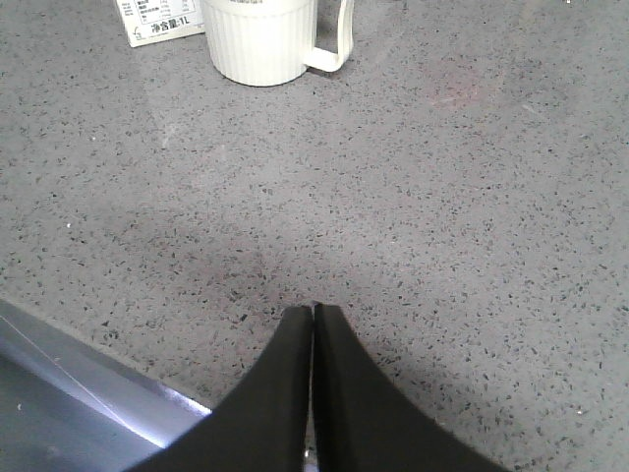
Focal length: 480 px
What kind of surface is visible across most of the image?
A grey, dark-speckled surface
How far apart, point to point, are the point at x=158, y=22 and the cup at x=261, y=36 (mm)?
about 94 mm
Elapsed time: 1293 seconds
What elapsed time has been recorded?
The recorded elapsed time is 1293 seconds.
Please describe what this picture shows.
A white mug stands beside a partly visible white item with dark printing on a speckled grey surface, with a dark gripper in the foreground.
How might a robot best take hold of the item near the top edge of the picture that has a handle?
It should grasp the handle gently and keep the item upright in case it contains liquid.
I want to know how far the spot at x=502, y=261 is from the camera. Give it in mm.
about 258 mm
